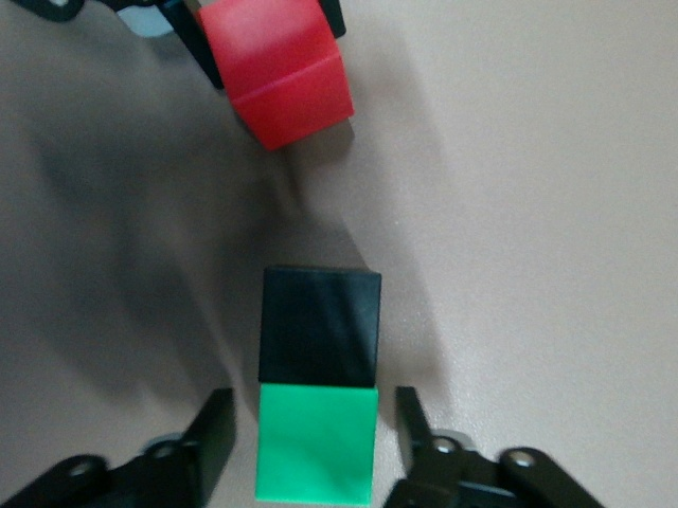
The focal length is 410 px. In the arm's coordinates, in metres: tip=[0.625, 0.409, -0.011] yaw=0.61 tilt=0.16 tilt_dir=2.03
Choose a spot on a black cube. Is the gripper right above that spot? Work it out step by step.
Black cube: pixel (319, 324)
Spot straight below the gripper: (314, 404)
Offset right in the picture ≈ 0.003 m
Offset up in the picture ≈ 0.039 m
Picture right, in the arm's axes = (cos(yaw), sin(yaw)) = (cos(0.61), sin(0.61)) = (0.820, 0.573)
Picture up, in the arm's axes = (-sin(yaw), cos(yaw)) = (-0.573, 0.820)
Move = offset right · picture right + offset up · picture up = 0.003 · (0.820, 0.573) + 0.039 · (-0.573, 0.820) = (-0.020, 0.034) m
New position = tip + move = (0.625, 0.409) + (-0.020, 0.034) = (0.605, 0.443) m
Length of the move = √((-0.020)² + 0.034²) = 0.039 m
Lined up (within 0.02 m)? 0.039 ≥ 0.02, so no
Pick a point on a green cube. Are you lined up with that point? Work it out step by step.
Green cube: pixel (317, 446)
Spot straight below the gripper: (314, 404)
Offset right in the picture ≈ 0.002 m
Offset up in the picture ≈ 0.005 m, after correcting for the viewing angle (in raw pixels, the point is below the landing spot)
Picture right, in the arm's axes = (cos(yaw), sin(yaw)) = (cos(0.61), sin(0.61)) = (0.820, 0.573)
Picture up, in the arm's axes = (-sin(yaw), cos(yaw)) = (-0.573, 0.820)
Move = offset right · picture right + offset up · picture up = 0.002 · (0.820, 0.573) + 0.005 · (-0.573, 0.820) = (-0.001, 0.005) m
New position = tip + move = (0.625, 0.409) + (-0.001, 0.005) = (0.624, 0.414) m
Length of the move = √((-0.001)² + 0.005²) = 0.005 m
Lined up (within 0.02 m)? 0.005 < 0.02, so yes
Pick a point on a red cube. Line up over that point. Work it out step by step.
Red cube: pixel (279, 66)
Spot straight below the gripper: (314, 404)
Offset right in the picture ≈ -0.008 m
Offset up in the picture ≈ 0.111 m
Picture right, in the arm's axes = (cos(yaw), sin(yaw)) = (cos(0.61), sin(0.61)) = (0.820, 0.573)
Picture up, in the arm's axes = (-sin(yaw), cos(yaw)) = (-0.573, 0.820)
Move = offset right · picture right + offset up · picture up = -0.008 · (0.820, 0.573) + 0.111 · (-0.573, 0.820) = (-0.070, 0.086) m
New position = tip + move = (0.625, 0.409) + (-0.070, 0.086) = (0.555, 0.495) m
Length of the move = √((-0.070)² + 0.086²) = 0.111 m
Lined up to begin with (within 0.02 m)? 0.111 ≥ 0.02, so no
